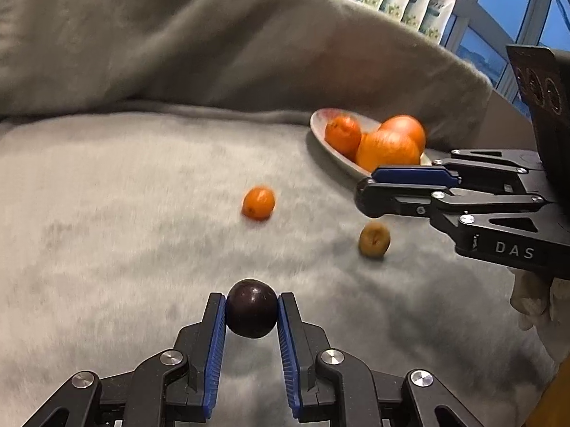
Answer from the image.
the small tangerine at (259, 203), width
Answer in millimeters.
24 millimeters
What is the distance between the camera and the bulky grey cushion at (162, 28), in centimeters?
24.8 centimeters or so.
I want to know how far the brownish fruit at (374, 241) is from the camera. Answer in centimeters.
The brownish fruit at (374, 241) sits about 21.7 centimeters away.
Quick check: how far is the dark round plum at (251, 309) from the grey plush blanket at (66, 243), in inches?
Straight line: 5.5 inches.
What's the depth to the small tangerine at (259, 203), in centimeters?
About 22.0 centimeters.
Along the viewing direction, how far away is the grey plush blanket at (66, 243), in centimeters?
Roughly 16.9 centimeters.
